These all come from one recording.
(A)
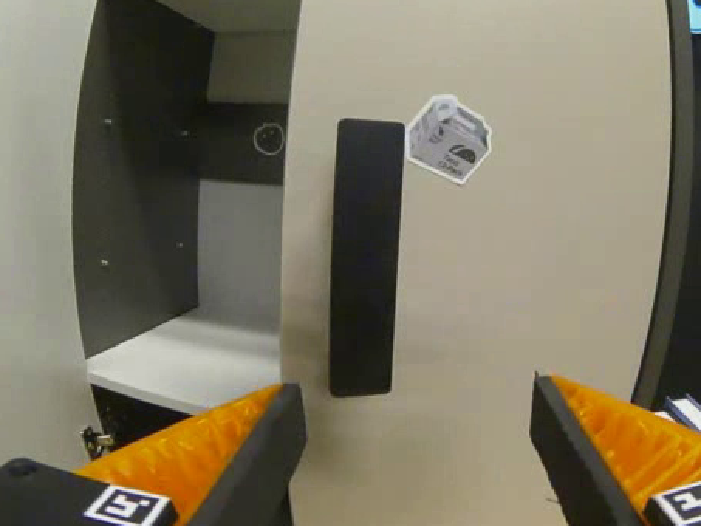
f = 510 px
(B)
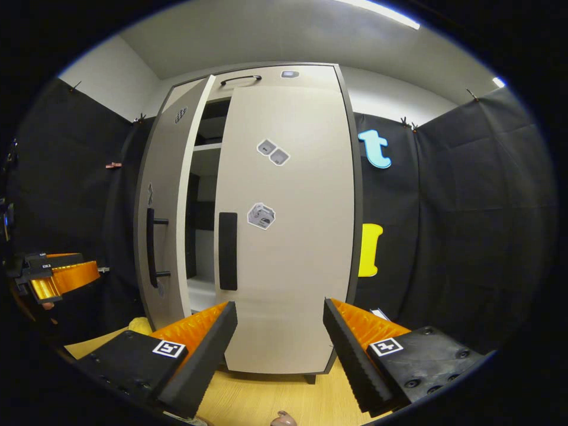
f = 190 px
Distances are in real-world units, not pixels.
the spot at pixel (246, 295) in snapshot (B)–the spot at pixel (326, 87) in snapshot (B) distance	547 mm.
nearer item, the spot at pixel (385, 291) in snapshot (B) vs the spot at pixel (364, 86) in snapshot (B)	The spot at pixel (385, 291) in snapshot (B).
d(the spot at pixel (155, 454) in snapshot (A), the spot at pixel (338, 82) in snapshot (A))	223 mm.
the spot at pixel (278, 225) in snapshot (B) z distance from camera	297 mm.
